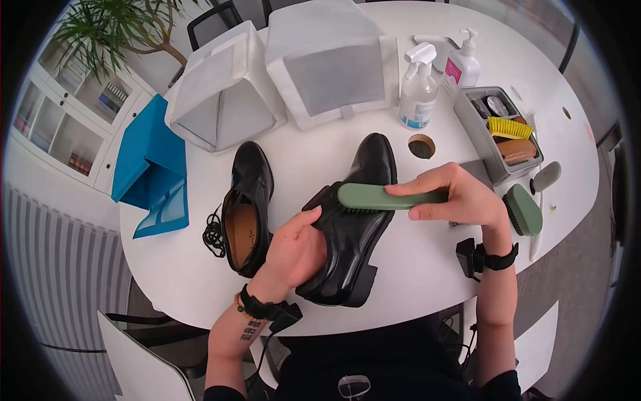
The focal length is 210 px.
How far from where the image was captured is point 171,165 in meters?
0.47

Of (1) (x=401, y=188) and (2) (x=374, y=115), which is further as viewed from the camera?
(2) (x=374, y=115)

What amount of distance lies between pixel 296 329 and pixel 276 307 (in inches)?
3.21

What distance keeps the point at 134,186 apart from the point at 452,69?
3.257ft

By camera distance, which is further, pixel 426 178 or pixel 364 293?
pixel 364 293

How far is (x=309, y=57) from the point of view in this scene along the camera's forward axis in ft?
0.92

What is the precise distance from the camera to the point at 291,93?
342 millimetres

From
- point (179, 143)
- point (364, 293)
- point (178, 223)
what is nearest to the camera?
point (364, 293)

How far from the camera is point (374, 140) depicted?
0.33 meters

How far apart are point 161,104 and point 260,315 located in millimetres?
652

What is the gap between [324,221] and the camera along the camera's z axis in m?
0.27

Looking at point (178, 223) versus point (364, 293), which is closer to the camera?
point (364, 293)

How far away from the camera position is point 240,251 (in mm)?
353

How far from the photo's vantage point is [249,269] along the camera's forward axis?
0.990ft

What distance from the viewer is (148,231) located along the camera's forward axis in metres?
0.44

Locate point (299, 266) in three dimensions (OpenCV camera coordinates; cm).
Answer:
(-2.3, 10.0, 27.8)

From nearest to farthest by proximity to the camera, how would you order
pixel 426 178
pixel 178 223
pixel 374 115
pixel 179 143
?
pixel 426 178 < pixel 374 115 < pixel 178 223 < pixel 179 143

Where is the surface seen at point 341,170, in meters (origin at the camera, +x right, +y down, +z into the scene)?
(0.050, -0.049, 0.401)

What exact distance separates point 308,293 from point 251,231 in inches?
6.64

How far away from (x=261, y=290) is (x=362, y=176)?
23.9 cm

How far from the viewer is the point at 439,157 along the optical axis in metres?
0.36

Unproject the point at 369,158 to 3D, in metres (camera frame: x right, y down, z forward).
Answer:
(0.088, -0.060, 0.324)

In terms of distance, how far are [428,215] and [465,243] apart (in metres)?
0.09
